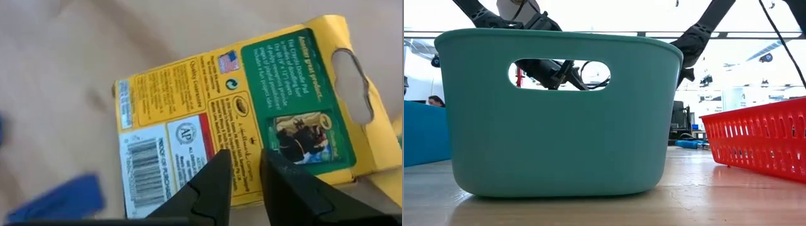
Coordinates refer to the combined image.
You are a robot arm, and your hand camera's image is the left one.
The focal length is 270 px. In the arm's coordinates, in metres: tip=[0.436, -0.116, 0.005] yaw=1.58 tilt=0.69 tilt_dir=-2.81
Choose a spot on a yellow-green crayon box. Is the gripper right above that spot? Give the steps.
Yellow-green crayon box: at (235, 116)
Where the gripper would land: (250, 163)
Gap right in the image ≈ -0.006 m
Gap up in the image ≈ 0.019 m
Image right, in the arm's axes = (cos(yaw), sin(yaw)) = (cos(1.58), sin(1.58)) = (-0.009, 1.000)
Image up, in the arm's axes = (-sin(yaw), cos(yaw)) = (-1.000, -0.009)
Move = gap right · image right + gap up · image up = -0.006 · (-0.009, 1.000) + 0.019 · (-1.000, -0.009) = (-0.019, -0.006) m
Target = tip + move = (0.436, -0.116) + (-0.019, -0.006) = (0.417, -0.122) m
Length of the move = √((-0.019)² + (-0.006)²) = 0.01992 m
Lined up (within 0.02 m)? 0.01992 < 0.02, so yes
